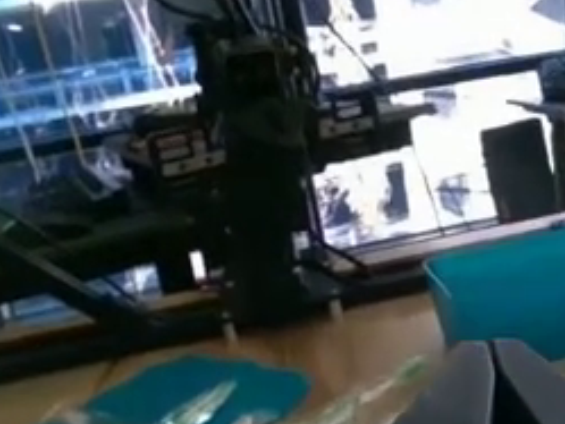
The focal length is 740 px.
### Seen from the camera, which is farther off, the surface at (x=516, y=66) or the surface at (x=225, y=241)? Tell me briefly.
I think the surface at (x=516, y=66).

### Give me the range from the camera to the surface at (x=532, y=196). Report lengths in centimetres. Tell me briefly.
Close to 357 cm.

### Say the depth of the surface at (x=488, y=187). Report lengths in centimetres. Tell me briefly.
Depth: 362 cm.

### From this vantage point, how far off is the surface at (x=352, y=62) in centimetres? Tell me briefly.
Roughly 377 cm from the viewpoint.

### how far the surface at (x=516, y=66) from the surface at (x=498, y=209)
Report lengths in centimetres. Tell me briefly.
approx 77 cm

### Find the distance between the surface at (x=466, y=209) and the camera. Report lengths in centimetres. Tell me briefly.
Estimated at 376 cm.

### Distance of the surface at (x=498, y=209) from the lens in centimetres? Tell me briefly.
363 cm or so.

